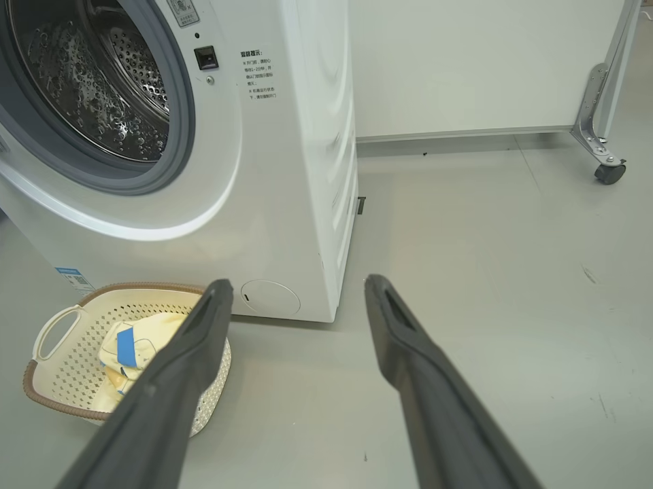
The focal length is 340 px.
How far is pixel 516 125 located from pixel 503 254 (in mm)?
443

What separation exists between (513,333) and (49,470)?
2.560 feet

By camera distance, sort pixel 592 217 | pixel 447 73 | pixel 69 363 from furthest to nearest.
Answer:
1. pixel 447 73
2. pixel 592 217
3. pixel 69 363

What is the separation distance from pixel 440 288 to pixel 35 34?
30.95 inches

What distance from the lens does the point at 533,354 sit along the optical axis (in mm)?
556

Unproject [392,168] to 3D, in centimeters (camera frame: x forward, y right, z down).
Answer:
(103.7, 19.6, -22.8)

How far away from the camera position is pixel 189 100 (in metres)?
0.378

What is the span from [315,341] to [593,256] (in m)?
0.566

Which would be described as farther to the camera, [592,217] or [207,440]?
[592,217]

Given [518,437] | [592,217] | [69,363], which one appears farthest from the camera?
[592,217]

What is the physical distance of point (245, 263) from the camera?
53.1 centimetres

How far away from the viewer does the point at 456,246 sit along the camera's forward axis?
2.478 feet

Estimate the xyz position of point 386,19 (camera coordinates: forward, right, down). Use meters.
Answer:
(0.814, 0.141, -0.536)

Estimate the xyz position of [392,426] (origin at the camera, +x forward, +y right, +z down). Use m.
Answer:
(0.496, 0.093, 0.262)

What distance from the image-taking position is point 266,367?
586mm

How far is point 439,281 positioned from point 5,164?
78.1 centimetres

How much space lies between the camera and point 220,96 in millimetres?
367

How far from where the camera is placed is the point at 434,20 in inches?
31.89

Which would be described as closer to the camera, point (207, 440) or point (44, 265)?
point (207, 440)

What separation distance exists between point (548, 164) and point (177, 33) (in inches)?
38.01

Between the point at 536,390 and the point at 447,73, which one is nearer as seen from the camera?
the point at 536,390

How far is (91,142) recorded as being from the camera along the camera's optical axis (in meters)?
0.507

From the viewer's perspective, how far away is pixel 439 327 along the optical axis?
0.612 meters
